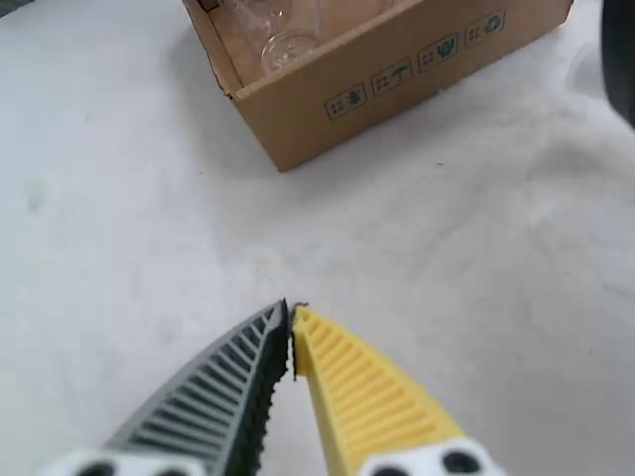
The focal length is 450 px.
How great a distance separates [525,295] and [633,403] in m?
0.046

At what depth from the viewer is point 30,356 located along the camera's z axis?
21.5cm

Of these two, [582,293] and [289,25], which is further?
[289,25]

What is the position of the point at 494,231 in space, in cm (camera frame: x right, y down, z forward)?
(6.9, -0.3, 17.8)

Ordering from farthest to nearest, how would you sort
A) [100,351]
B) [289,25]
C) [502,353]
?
1. [289,25]
2. [100,351]
3. [502,353]

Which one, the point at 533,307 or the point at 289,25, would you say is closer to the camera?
the point at 533,307

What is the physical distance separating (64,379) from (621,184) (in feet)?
0.812

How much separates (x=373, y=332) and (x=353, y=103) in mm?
102

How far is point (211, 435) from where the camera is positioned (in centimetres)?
8.6

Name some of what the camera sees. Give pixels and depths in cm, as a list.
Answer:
- box (397, 69): 20.2 cm

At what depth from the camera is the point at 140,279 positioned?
216 mm

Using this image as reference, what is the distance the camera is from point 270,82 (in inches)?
6.93

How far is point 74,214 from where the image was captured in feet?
0.824

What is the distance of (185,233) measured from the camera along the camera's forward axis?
0.221 meters

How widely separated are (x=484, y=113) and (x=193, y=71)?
0.576 ft

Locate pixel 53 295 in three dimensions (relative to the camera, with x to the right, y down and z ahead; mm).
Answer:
(-135, 29, 228)

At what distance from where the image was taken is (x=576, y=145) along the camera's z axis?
18.4cm

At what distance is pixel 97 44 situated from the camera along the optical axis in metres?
0.324
